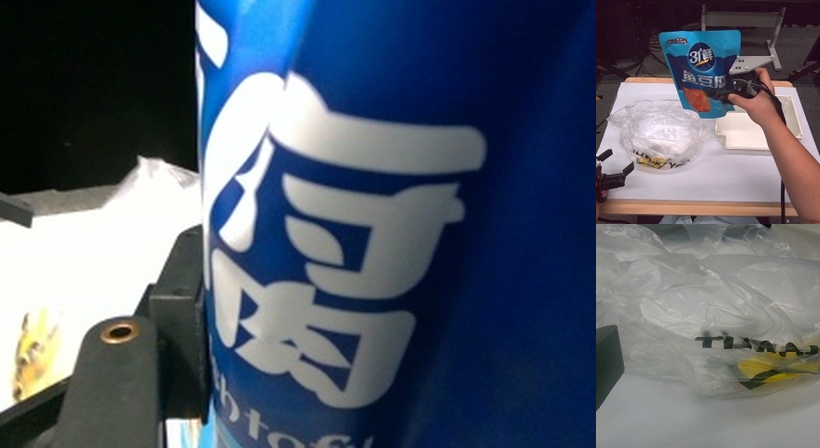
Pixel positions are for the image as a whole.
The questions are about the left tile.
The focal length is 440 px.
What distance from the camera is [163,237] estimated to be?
1.416 feet

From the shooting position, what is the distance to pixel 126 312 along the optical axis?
390mm

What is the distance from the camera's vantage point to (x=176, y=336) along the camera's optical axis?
7.7 cm

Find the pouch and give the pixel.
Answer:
(440, 233)

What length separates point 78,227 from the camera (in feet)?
1.54

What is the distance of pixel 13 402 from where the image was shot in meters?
0.33

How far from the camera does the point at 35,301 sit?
0.39 metres

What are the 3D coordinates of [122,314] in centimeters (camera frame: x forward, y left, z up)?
(38.8, 16.1, -8.2)

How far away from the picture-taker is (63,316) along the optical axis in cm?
32.9

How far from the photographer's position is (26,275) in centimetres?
41.1
